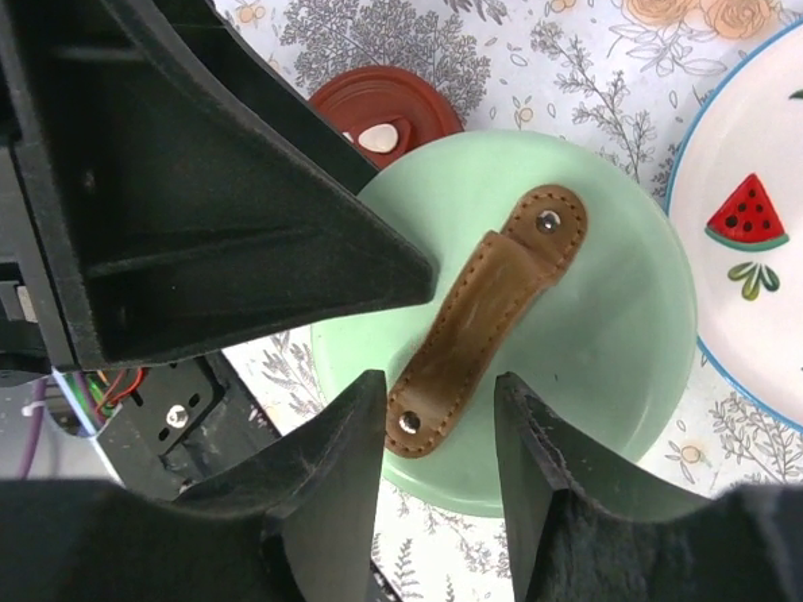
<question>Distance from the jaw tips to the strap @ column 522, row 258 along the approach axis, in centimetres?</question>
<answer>1.9 cm</answer>
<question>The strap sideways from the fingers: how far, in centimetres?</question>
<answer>Right: 2.0 cm</answer>
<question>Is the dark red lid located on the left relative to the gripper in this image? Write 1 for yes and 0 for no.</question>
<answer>1</answer>
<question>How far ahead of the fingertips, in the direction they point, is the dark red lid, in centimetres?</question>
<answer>23.0 cm</answer>
